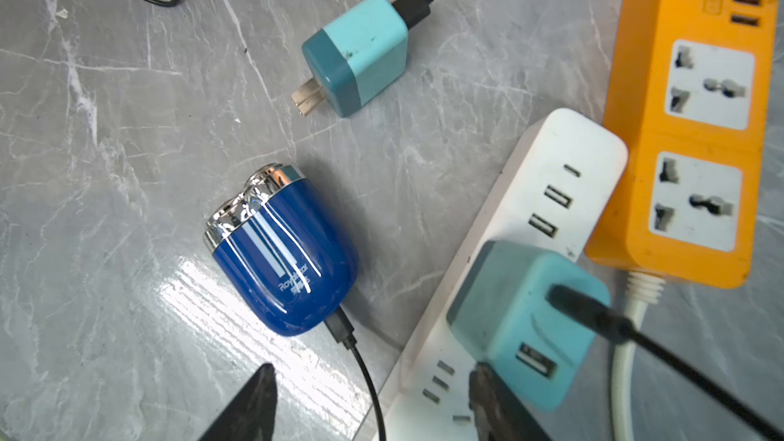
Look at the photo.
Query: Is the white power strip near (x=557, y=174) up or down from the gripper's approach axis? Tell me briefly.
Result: Move up.
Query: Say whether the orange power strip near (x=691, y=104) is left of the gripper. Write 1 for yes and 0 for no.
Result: 0
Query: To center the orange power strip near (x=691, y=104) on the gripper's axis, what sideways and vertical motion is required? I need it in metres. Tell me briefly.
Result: It's 0.137 m to the right and 0.058 m up.
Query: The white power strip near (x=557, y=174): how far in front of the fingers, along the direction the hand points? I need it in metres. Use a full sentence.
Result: Moving straight along its axis, the tool tip reaches the level of the white power strip near (x=557, y=174) after 0.073 m.
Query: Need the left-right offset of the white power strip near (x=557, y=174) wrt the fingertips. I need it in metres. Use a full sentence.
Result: The left-right offset of the white power strip near (x=557, y=174) with respect to the end effector is 0.082 m to the right.
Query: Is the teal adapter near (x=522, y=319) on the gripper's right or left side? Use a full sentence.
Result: Relative to my fingers, the teal adapter near (x=522, y=319) is on my right.
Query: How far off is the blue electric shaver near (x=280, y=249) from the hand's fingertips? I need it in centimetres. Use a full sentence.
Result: The blue electric shaver near (x=280, y=249) is located 6.8 cm from the end effector's fingertips.
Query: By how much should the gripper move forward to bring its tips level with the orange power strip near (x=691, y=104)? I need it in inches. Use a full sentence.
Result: In the gripper's forward direction, the gap from the tips to the orange power strip near (x=691, y=104) measures 3.2 in.
